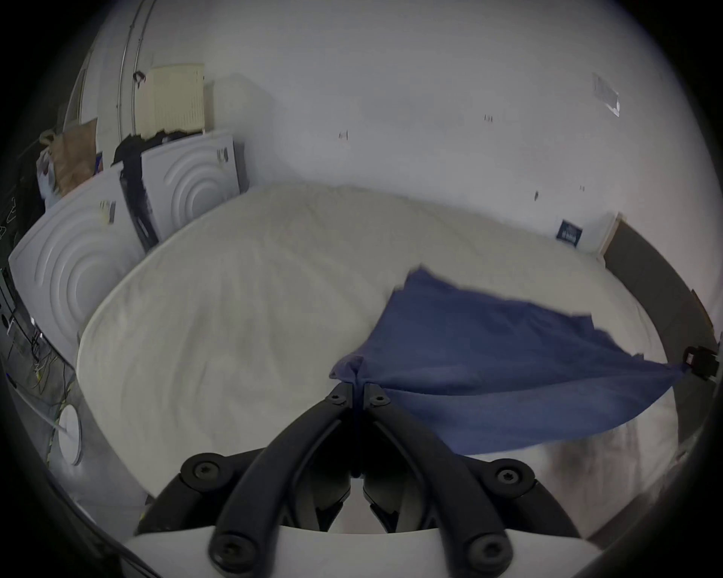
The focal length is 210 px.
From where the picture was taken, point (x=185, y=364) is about 0.25 metres away.
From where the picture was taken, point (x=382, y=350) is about 0.30 metres away.
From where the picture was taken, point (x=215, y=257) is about 0.45 metres away.
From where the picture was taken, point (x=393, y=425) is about 0.07 metres away.
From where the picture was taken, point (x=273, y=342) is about 0.30 metres away.
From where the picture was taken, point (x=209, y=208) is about 0.84 metres away.
